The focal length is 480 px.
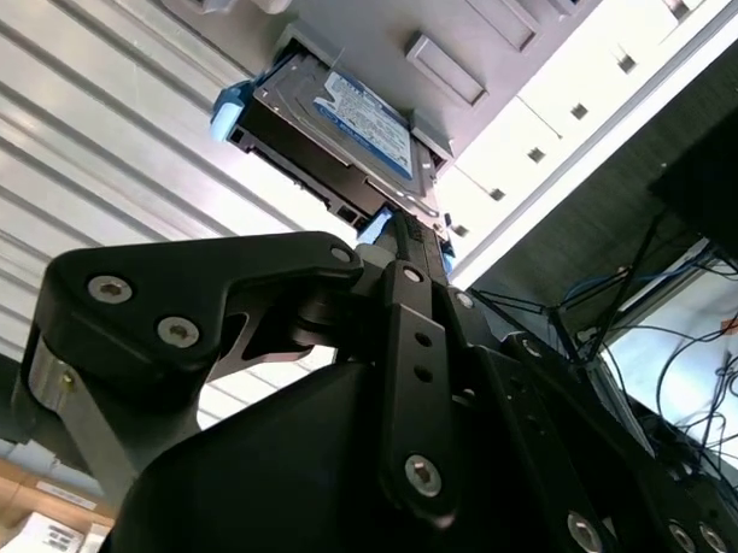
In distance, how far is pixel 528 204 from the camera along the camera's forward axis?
14.35 inches

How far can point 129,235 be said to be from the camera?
0.389 m

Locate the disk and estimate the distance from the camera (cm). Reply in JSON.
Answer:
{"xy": [352, 122], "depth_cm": 23.4}

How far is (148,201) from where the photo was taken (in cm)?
37.3

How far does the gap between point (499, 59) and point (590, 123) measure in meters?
0.083

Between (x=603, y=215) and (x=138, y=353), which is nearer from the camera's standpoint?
(x=138, y=353)

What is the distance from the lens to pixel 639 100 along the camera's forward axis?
0.322 m

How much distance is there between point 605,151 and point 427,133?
0.140 m

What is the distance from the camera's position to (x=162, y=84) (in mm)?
327

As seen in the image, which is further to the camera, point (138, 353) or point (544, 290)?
point (544, 290)

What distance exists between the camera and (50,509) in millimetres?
713

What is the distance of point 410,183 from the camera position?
22.6cm

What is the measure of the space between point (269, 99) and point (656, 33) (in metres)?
0.263

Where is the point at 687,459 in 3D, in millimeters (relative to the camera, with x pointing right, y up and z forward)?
(992, -570, 1460)

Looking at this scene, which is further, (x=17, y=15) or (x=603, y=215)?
(x=603, y=215)

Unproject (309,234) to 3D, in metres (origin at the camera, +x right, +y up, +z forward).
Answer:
(-0.014, 0.010, 0.115)

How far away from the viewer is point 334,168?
19.5 centimetres

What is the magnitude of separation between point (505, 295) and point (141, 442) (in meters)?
1.388
